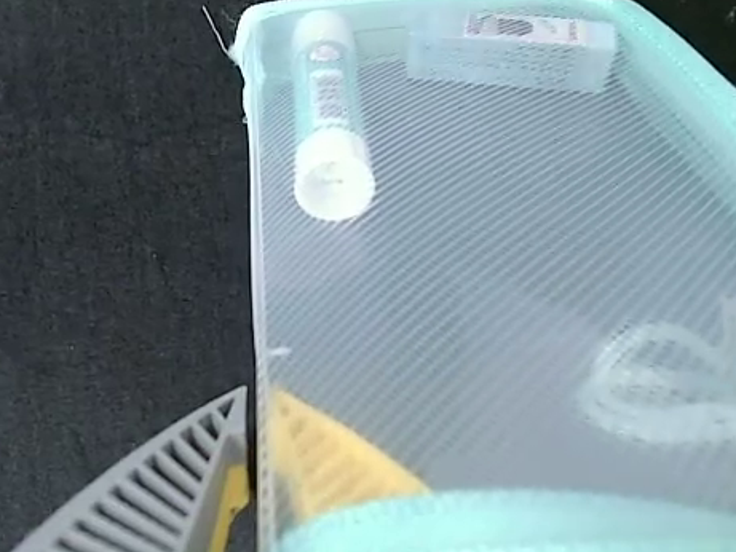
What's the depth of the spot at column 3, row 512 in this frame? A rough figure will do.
23 cm.
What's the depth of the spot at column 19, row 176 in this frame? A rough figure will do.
21 cm.
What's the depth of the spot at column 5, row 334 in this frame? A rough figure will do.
22 cm.
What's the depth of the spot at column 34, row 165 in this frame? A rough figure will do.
21 cm.
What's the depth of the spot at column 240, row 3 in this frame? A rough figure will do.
20 cm.
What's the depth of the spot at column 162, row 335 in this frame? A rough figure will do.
22 cm.
